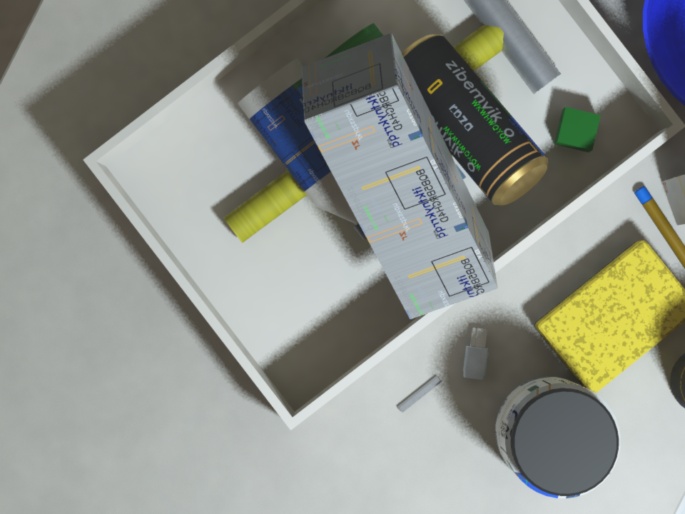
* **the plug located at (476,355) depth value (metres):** 1.72
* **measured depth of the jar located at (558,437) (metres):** 1.60
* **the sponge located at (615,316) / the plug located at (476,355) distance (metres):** 0.11
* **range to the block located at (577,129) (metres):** 1.71
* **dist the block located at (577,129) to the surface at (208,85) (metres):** 0.29
